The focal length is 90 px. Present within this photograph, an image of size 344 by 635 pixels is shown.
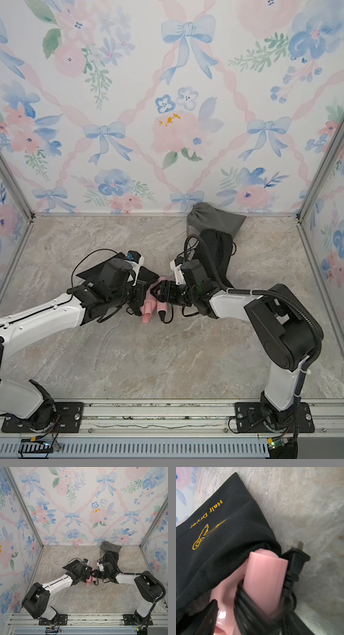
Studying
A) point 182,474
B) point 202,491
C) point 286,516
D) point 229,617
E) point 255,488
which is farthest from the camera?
point 182,474

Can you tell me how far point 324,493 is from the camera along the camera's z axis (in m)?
0.107

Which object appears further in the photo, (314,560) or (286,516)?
(286,516)

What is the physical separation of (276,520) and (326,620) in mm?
114

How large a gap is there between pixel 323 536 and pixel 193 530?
9.23 inches

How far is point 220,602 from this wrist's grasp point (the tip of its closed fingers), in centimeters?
3.8

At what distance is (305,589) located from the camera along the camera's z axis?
0.348 feet

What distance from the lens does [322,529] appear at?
0.104 m

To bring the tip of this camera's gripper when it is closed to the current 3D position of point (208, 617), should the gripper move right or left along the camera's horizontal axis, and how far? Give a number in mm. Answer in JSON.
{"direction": "left", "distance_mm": 29}

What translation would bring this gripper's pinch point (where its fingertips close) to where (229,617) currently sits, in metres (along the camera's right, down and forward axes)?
(-0.023, 0.020, 0.009)

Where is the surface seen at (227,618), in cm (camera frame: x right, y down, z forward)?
(-3.7, 7.1, 10.3)

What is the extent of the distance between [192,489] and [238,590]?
0.667m

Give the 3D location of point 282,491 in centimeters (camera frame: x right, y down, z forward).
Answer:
(3.0, -7.7, 13.6)

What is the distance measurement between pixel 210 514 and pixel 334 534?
0.707ft

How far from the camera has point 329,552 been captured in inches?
3.89

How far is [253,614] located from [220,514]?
0.178m

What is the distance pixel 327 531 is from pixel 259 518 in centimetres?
8.0

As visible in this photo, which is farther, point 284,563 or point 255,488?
point 255,488

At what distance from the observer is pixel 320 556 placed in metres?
0.102

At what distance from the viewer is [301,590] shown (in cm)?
10.8

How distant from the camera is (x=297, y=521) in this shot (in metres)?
0.120

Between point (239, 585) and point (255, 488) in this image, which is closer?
point (239, 585)

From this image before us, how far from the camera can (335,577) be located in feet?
0.309

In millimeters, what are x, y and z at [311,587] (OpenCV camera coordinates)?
(52, 34, 103)

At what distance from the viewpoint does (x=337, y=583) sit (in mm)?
93

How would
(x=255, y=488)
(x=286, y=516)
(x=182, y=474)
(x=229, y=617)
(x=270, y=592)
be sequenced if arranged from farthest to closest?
(x=182, y=474), (x=255, y=488), (x=286, y=516), (x=229, y=617), (x=270, y=592)

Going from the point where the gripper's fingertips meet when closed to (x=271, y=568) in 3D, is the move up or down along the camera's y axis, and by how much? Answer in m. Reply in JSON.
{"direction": "up", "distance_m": 0.037}
